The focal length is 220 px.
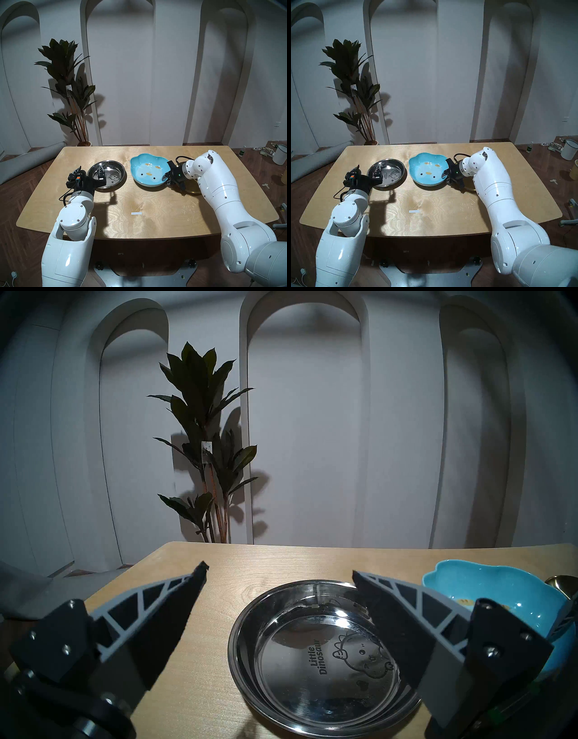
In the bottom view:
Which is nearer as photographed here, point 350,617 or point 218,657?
point 218,657

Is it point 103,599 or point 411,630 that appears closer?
point 411,630

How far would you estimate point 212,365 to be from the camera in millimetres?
1032

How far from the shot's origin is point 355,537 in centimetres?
162.4

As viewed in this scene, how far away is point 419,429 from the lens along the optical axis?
1.283m

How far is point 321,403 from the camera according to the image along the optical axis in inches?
57.50

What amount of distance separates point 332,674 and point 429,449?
152.3 centimetres

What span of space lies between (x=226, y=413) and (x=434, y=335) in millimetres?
1435

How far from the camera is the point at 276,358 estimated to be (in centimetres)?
140.5

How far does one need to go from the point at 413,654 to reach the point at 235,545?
47.3 cm

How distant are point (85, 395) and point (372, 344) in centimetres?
211.5

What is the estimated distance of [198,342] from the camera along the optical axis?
1.232m

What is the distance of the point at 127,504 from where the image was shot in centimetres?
176.5

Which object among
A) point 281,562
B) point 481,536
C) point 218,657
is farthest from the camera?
point 481,536

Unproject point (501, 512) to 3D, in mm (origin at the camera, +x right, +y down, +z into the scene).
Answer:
(1815, -14, 1543)

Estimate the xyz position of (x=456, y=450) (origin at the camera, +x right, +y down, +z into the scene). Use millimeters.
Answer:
(1279, -467, 1469)

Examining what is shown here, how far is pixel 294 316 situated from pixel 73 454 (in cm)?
200.6

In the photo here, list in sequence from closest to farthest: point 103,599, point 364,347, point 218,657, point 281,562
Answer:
point 218,657
point 103,599
point 281,562
point 364,347

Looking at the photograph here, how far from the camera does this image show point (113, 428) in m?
1.595

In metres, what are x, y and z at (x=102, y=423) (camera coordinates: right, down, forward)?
(-1.528, -0.751, 1.589)

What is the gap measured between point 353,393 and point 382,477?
606 mm

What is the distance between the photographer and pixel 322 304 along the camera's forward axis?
128.0 cm

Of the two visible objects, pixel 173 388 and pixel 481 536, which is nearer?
pixel 173 388
